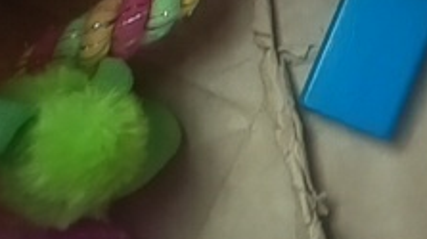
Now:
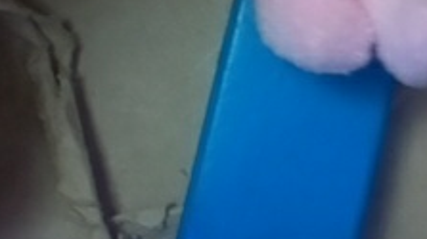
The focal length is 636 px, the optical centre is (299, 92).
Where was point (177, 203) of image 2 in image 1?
[315, 45]
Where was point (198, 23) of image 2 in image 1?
out of view
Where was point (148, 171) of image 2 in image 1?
[301, 25]
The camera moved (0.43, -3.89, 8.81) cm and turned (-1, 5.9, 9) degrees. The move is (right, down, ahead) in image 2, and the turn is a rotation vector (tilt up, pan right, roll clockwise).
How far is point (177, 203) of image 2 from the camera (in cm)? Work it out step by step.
In image 1: (315, 45)
Lens distortion: small
Corrected for the turn = (315, 45) rotated by (1, -5.9, -9) degrees = (241, 37)
Disparity in y = 37 - 203 = -166 px
Pixels from centre = 37 - 92 = -55 px
Depth = (focal length * move down - pixels from centre * move ahead) / disparity = (636 * (-3.89) - (-55) * 8.81) / (-166) = (-2474.04 - (-484.55)) / (-166) = -1989.49 / (-166) = 12.0 cm
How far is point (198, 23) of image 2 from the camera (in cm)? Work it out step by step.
In image 1: out of view, so can't triangulate
Estimated depth ≈ 12.1 cm
